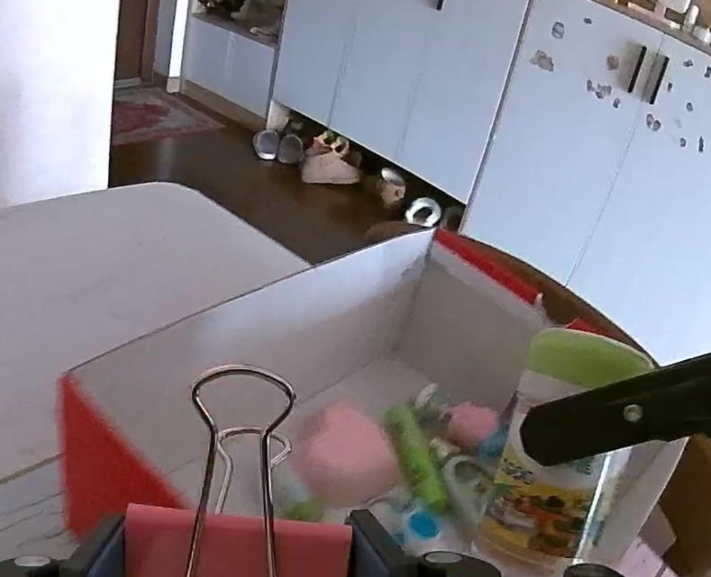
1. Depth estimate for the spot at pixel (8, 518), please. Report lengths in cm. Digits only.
28.9
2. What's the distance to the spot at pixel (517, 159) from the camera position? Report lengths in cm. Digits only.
193.2
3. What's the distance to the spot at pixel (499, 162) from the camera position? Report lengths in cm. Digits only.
197.7
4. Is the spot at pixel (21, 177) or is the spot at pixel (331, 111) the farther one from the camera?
spot at pixel (331, 111)
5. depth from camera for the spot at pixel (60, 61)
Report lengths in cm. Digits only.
110.2
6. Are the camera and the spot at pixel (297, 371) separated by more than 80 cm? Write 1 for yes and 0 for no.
0
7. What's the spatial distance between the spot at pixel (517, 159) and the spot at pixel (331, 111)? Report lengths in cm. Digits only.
75.9
